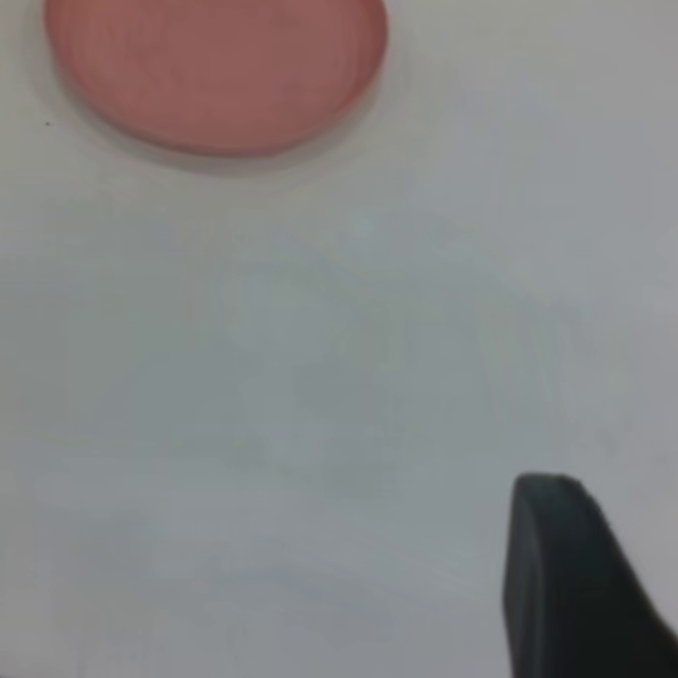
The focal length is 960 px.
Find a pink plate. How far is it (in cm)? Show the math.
Pixel: (216, 35)
Opposite edges: (46, 35), (388, 35)
Size in the image = 388 - 46 = 342 px
Actual size ~ 20.4 cm
Depth = focal length * actual size / size in the image = 960 * 20.4 / 342 = 57.3 cm
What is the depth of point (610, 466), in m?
0.469
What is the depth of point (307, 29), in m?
0.596
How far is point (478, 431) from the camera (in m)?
0.472
